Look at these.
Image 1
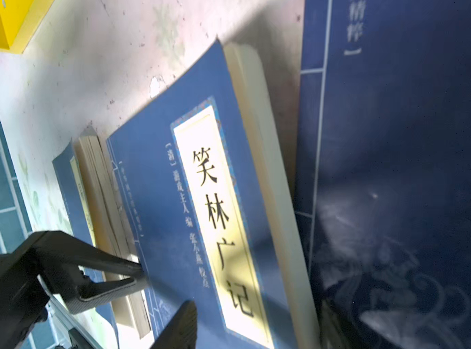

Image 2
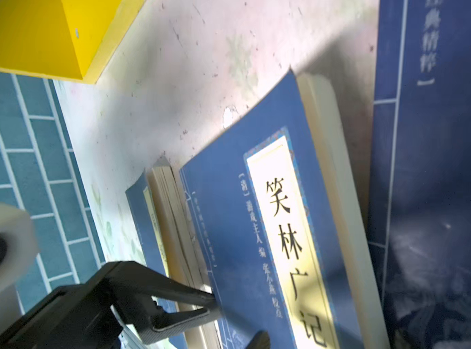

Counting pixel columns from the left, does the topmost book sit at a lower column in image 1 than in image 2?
Yes
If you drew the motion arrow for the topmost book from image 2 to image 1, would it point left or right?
Left
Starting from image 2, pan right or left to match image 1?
Right
